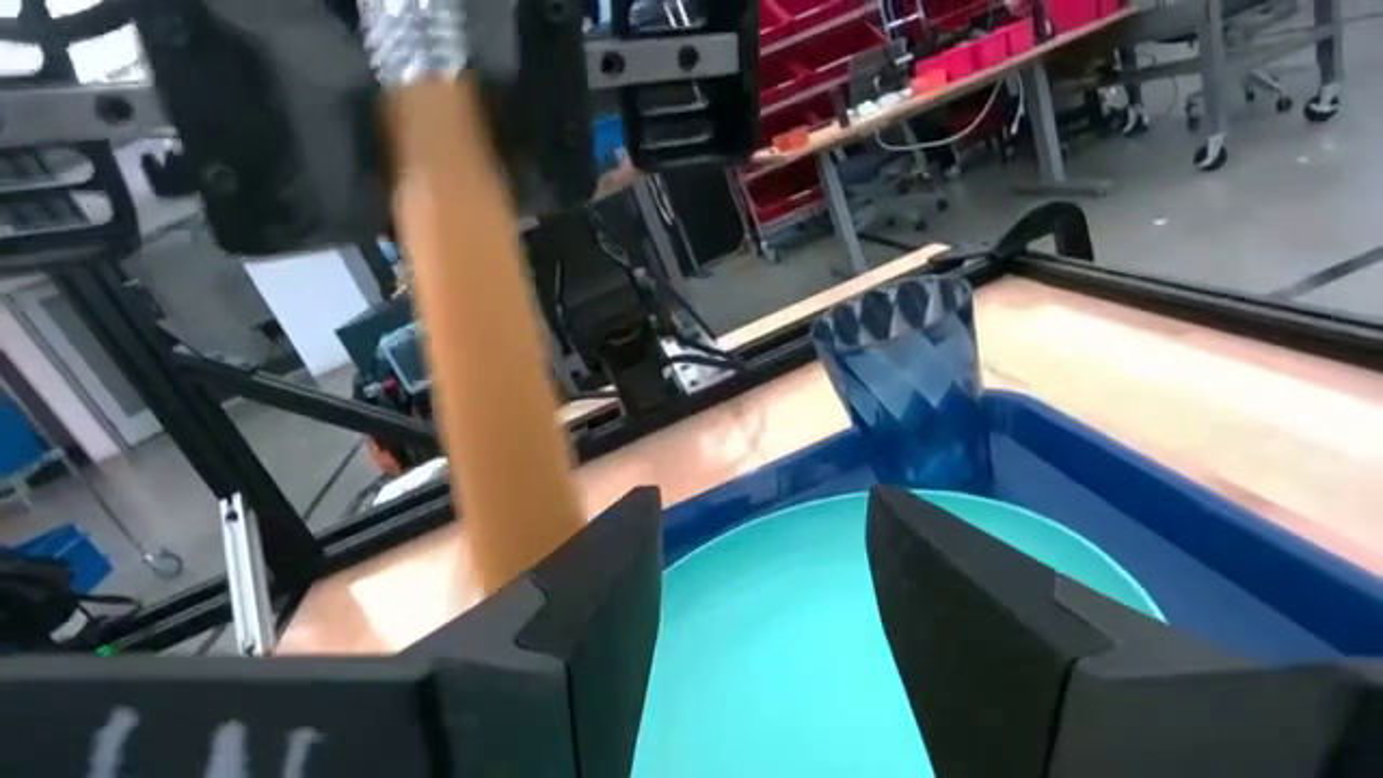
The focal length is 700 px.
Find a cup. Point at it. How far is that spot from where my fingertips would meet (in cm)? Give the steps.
Where the fingertips would meet: at (761, 511), depth ≈ 10.9 cm
Cup: at (876, 368), depth ≈ 36.1 cm
Forward = object depth - fingertip depth = 36.1 - 10.9 = 25.2 cm
Right of the fingertips ≈ 8.4 cm
Down from the fingertips ≈ -3.1 cm
Distance = sqrt(forward^2 + right^2 + down^2) = sqrt(25.2^2 + 8.4^2 + (-3.1)^2) = 26.7 cm
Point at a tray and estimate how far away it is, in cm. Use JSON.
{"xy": [1260, 593], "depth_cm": 26.4}
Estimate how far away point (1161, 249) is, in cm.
243.1
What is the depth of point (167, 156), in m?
0.15
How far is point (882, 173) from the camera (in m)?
3.74
